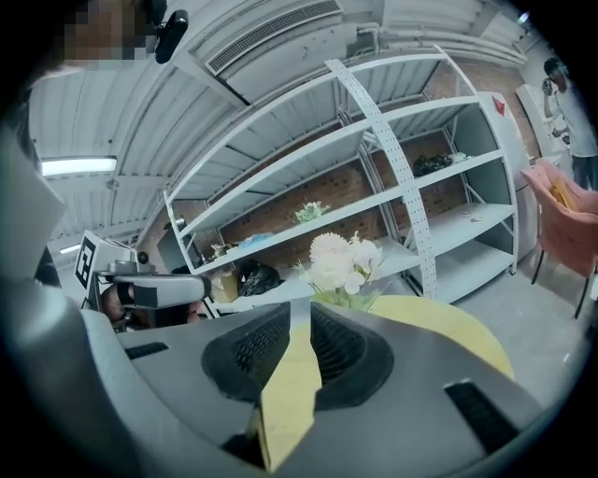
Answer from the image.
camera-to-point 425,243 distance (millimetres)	656
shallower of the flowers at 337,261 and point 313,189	flowers at 337,261
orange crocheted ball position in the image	No orange crocheted ball visible
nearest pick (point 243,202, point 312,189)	point 243,202
